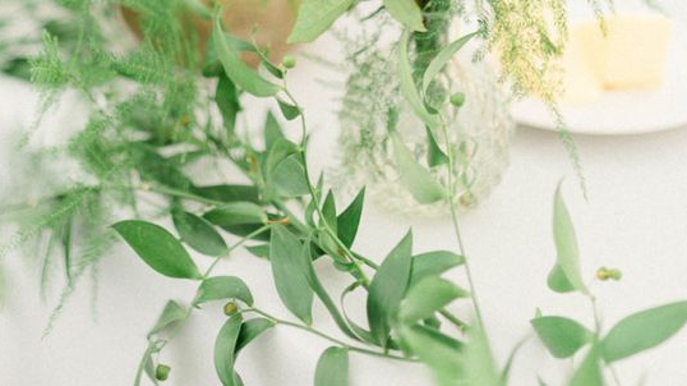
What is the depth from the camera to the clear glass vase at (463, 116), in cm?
55.1
